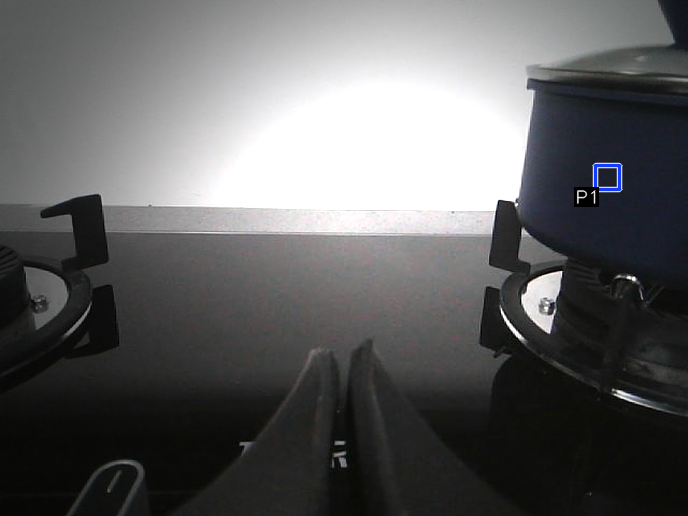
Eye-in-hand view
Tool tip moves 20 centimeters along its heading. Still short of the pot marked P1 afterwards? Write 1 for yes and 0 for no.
0
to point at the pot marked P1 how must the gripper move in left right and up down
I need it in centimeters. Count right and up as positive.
[12.5, 1.0]
